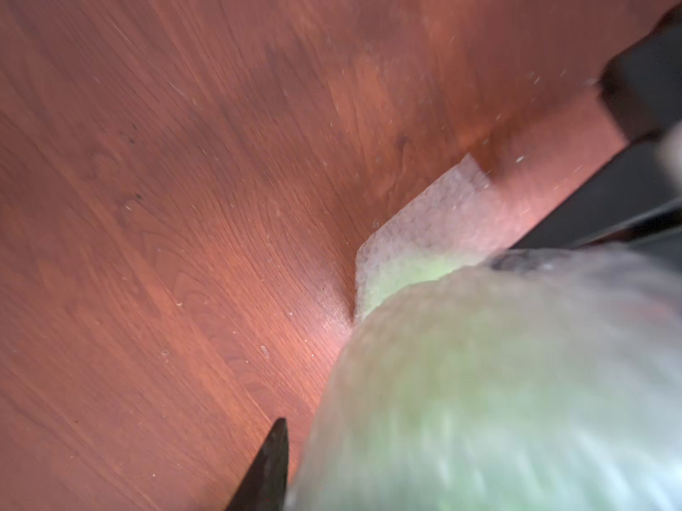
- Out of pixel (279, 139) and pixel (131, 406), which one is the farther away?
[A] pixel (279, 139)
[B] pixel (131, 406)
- [B]
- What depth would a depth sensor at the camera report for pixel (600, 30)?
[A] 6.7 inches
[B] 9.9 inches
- [A]
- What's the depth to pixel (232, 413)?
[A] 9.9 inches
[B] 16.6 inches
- [A]
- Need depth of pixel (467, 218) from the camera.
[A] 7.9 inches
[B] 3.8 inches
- [A]
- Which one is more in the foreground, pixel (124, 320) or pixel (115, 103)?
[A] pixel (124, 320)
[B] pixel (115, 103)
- [B]
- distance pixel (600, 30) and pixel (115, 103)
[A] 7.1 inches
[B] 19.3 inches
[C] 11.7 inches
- [C]
